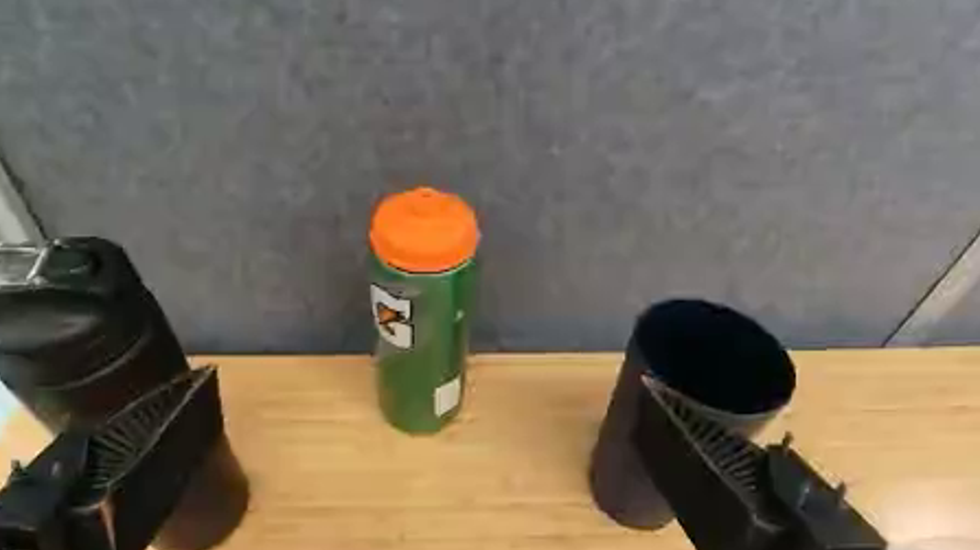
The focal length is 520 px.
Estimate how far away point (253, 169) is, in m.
0.402
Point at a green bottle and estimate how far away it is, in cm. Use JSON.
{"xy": [422, 228], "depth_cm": 32.4}
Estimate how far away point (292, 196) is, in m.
0.418
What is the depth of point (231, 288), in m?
0.480
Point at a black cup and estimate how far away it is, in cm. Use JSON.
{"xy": [709, 353], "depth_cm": 35.4}
